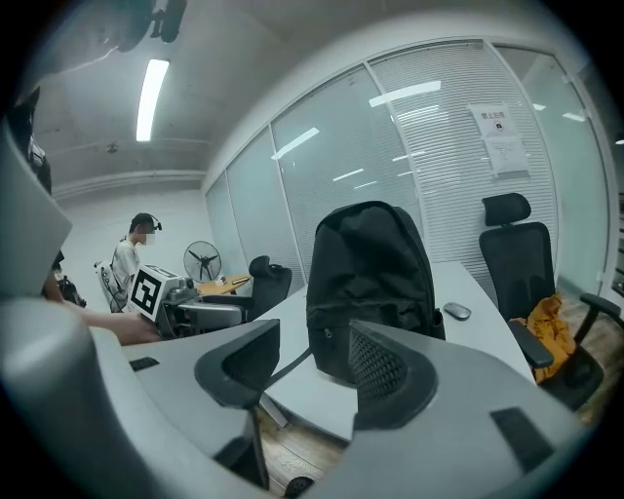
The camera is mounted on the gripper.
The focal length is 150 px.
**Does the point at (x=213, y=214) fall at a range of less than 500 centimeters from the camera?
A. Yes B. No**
A

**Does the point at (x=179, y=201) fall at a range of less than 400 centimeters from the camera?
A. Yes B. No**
A

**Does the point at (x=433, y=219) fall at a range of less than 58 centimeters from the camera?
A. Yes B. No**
B

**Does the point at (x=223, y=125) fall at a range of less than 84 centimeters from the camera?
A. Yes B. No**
B

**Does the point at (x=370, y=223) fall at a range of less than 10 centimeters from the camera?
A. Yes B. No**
B

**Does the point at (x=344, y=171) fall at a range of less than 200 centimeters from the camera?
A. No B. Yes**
B

